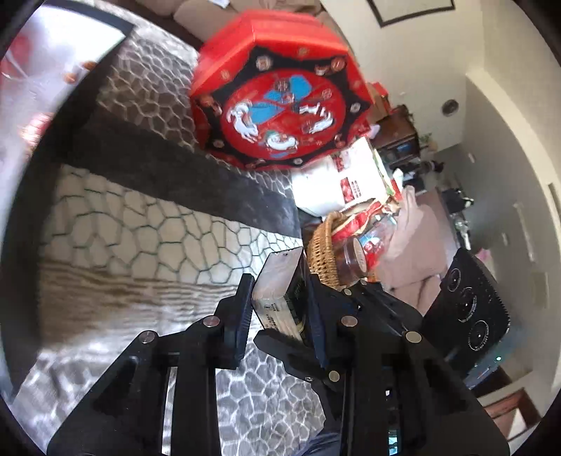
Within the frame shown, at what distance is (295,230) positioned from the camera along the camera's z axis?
1.557ft

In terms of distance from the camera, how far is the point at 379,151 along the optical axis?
7.477 ft

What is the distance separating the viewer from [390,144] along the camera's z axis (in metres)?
2.170

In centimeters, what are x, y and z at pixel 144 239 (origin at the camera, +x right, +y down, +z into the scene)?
(-14.4, 1.5, 19.9)

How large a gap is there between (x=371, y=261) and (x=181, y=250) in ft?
1.906

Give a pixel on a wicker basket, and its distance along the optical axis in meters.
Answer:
[324, 253], 0.414 meters

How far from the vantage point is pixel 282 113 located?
0.269 meters

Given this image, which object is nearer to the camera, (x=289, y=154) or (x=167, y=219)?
(x=167, y=219)

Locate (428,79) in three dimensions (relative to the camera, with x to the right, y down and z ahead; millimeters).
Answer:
(1764, -1731, 1635)

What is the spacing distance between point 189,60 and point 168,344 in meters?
0.519

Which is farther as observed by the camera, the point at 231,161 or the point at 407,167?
the point at 407,167

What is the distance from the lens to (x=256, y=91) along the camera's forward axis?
0.226 m

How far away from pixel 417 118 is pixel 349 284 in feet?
9.838

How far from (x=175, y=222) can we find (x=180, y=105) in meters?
0.212

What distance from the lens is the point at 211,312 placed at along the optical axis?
0.239m

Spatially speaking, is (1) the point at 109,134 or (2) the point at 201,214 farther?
(2) the point at 201,214

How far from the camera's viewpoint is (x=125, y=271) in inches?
6.68

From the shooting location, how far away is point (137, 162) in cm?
21.4
